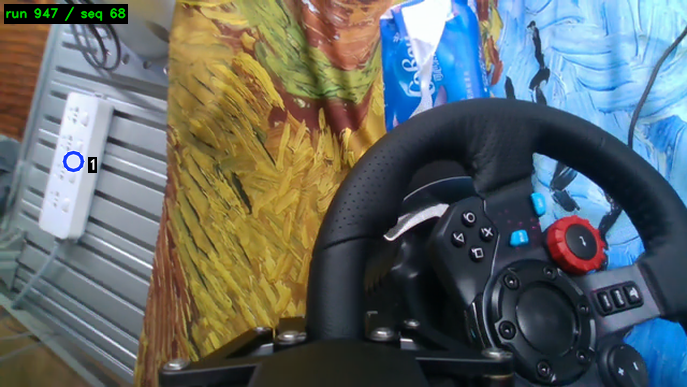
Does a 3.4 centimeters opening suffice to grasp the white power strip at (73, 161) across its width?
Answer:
Nope
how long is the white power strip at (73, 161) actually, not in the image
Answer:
Approx. 19.7 centimeters
